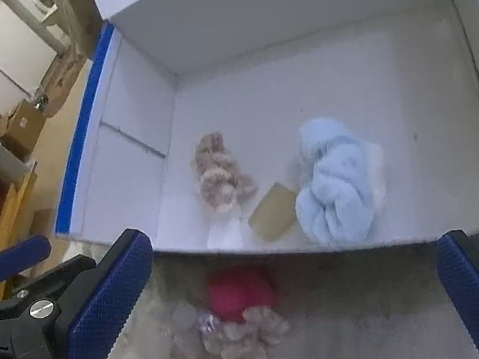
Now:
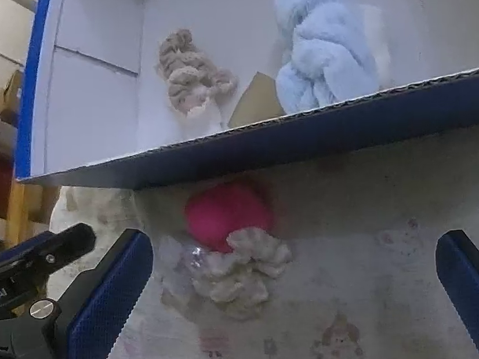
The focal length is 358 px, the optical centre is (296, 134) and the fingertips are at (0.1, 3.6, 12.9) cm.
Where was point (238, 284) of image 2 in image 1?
[245, 348]
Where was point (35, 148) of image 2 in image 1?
[75, 213]
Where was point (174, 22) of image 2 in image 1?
[207, 120]
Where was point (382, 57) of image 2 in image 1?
[379, 192]
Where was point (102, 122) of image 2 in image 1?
[133, 196]
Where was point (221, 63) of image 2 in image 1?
[246, 168]
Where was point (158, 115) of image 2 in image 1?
[182, 199]
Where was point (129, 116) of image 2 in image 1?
[155, 194]
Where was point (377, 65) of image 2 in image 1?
[375, 199]
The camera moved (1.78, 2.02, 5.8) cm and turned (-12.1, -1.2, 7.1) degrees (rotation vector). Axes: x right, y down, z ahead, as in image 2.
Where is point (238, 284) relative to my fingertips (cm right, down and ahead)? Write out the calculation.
In image 1: (245, 348)
Lens distortion: significant, but it mostly cancels in the depth
Corrected for the turn = (245, 348) rotated by (12.1, 1.2, -7.1) degrees = (277, 259)
Shift in x = 277 - 238 = 39 px
Pixels from centre = 277 - 296 = -19 px
Depth = (focal length · move right - pixels from centre · move ahead) / shift = (358 · 1.78 - (-19) · 5.8) / 39 = (637.24 - (-110.2)) / 39 = 747.44 / 39 = 19.2 cm
Right of the camera ≈ -3.4 cm
Down from the camera ≈ 8.6 cm
Offset = (right, down, depth) - fingertips = (-3.4, 8.6, 19.2) - (0.1, 3.6, 12.9) = (-3.5, 5.0, 6.3) cm
Would the fingertips close on that exact spot? no
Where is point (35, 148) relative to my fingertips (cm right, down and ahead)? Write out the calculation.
In image 1: (75, 213)
Lens distortion: too large to triangulate
Depth by eye ≈ 21.2 cm
Right of the camera ≈ -19.2 cm
Down from the camera ≈ 1.0 cm
Offset = (right, down, depth) - fingertips = (-19.2, 1.0, 21.2) - (0.1, 3.6, 12.9) = (-19.3, -2.6, 8.3) cm
Would the fingertips close on that exact spot? no
